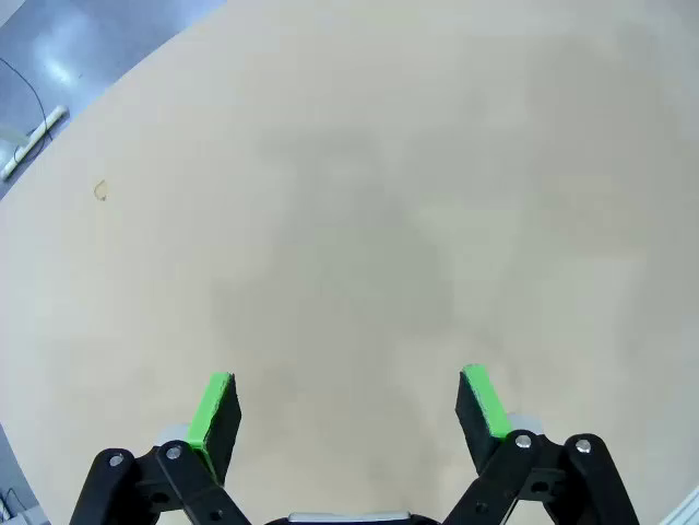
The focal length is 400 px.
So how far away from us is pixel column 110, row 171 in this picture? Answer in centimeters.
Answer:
About 28.8 centimeters.
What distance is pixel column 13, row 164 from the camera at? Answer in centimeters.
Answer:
The camera is 135.2 centimeters from pixel column 13, row 164.
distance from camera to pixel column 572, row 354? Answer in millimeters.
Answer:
I'd say 234 millimeters.
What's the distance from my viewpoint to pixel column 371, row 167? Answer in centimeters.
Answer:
That's 26.3 centimeters.
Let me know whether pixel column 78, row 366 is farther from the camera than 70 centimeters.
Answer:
No
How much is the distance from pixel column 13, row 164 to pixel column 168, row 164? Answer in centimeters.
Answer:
The distance is about 185.8 centimeters.
